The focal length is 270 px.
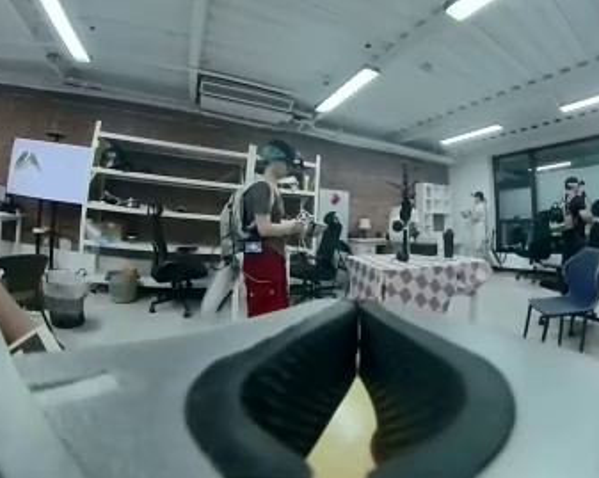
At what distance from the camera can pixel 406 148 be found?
4.672 m

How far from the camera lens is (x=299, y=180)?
414.3 centimetres

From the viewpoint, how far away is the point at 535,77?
205.1 cm

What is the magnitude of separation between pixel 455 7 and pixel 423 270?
1.775 m

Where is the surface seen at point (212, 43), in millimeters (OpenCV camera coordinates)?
(-1065, -2031, 2413)

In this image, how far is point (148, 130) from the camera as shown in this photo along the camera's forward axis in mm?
3562

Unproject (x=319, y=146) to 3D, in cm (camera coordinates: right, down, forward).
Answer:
(31.2, -162.0, 452.6)

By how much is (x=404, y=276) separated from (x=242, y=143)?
3.415 metres

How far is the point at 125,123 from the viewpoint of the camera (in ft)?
11.264

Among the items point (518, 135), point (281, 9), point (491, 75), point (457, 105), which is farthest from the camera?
point (518, 135)

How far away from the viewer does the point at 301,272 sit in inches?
128.54

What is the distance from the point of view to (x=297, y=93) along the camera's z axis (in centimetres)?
352.0

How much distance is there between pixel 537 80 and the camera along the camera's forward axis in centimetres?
211.6

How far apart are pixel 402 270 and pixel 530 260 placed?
4.227 m

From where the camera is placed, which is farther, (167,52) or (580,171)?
(580,171)

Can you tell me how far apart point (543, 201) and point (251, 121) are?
17.687ft

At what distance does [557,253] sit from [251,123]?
6.018m

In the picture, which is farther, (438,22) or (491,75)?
(491,75)

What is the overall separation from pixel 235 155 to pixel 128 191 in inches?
61.99

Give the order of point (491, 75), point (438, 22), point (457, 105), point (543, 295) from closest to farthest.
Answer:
point (438, 22), point (491, 75), point (543, 295), point (457, 105)

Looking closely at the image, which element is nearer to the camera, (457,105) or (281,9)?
(281,9)

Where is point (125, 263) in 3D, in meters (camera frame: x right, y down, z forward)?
(-2.326, 0.420, 3.504)

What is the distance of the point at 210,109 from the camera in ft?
11.593
